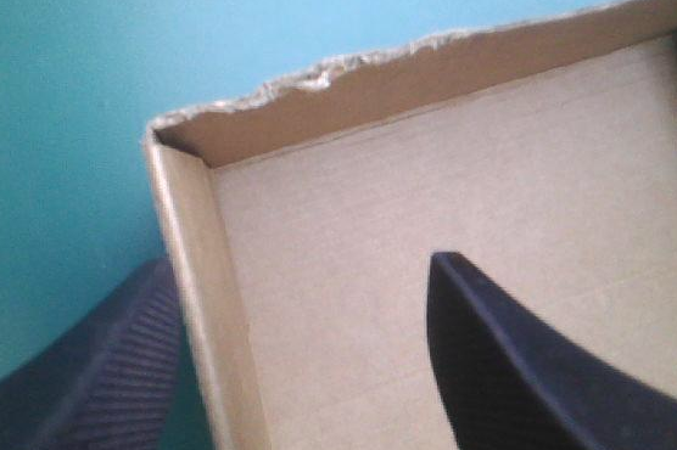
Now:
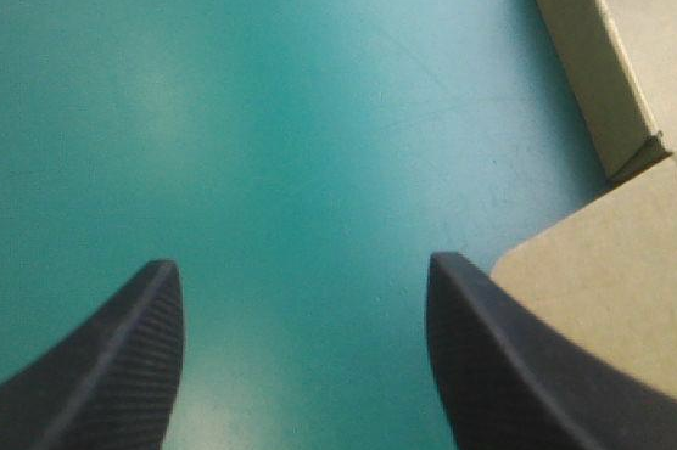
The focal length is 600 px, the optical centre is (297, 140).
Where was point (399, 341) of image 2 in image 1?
out of view
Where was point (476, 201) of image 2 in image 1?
out of view
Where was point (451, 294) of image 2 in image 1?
on the gripper
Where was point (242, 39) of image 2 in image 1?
out of view
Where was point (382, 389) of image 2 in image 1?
out of view
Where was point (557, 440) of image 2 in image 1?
on the gripper
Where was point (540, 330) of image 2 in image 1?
on the gripper
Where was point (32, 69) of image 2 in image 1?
out of view
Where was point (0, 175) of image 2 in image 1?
out of view
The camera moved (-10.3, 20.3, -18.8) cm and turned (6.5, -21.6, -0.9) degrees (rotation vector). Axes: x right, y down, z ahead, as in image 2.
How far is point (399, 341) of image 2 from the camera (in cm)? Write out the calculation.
Match in image 1: out of view, so can't triangulate
Depth ~ 37.3 cm
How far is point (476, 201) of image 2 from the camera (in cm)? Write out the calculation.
Match in image 1: out of view, so can't triangulate
Depth ~ 38.2 cm
